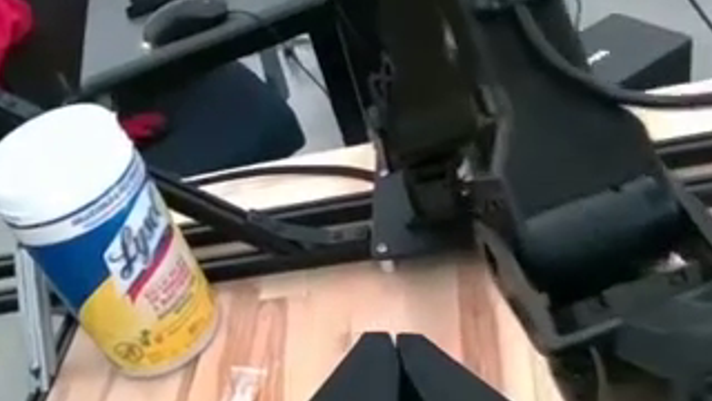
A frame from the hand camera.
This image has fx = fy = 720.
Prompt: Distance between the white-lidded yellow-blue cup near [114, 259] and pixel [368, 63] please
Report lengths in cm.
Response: 61.8 cm.

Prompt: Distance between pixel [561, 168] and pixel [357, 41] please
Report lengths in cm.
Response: 78.8 cm.

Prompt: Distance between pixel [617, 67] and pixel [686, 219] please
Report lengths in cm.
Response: 168.2 cm.

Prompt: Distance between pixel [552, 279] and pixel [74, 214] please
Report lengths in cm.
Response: 35.2 cm.

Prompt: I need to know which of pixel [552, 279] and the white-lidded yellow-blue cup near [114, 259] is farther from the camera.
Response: The white-lidded yellow-blue cup near [114, 259].

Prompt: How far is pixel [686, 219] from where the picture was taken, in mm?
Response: 273 mm.

